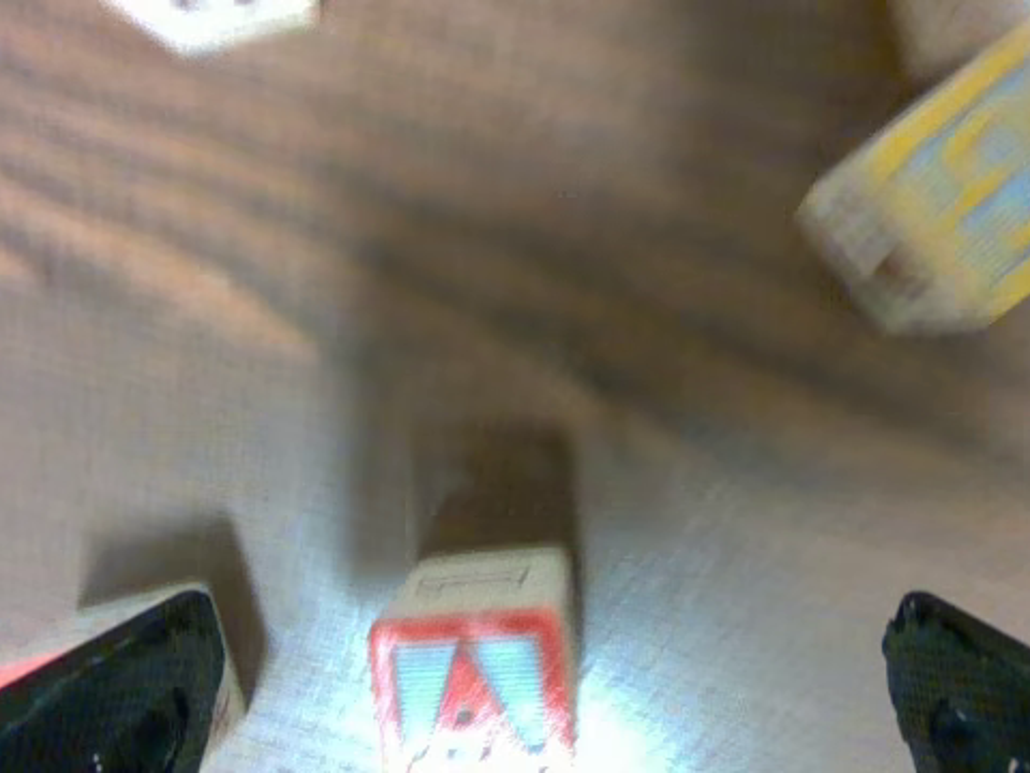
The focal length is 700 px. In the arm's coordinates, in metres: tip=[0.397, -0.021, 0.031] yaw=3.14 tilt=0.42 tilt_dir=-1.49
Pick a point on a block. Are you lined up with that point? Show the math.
Block: at (1018, 164)
Going straight down, the gripper lands at: (546, 606)
Gap right in the picture ≈ 0.066 m
Gap up in the picture ≈ 0.066 m
Picture right, in the arm's axes = (cos(yaw), sin(yaw)) = (cos(3.14), sin(3.14)) = (-1.000, 0.002)
Picture up, in the arm's axes = (-sin(yaw), cos(yaw)) = (-0.002, -1.000)
Move = gap right × picture right + gap up × picture up = 0.066 × (-1.000, 0.002) + 0.066 × (-0.002, -1.000) = (-0.066, -0.066) m
New position = tip + move = (0.397, -0.021) + (-0.066, -0.066) = (0.331, -0.087) m
Length of the move = √((-0.066)² + (-0.066)²) = 0.093 m
Lined up (within 0.02 m)? 0.093 ≥ 0.02, so no
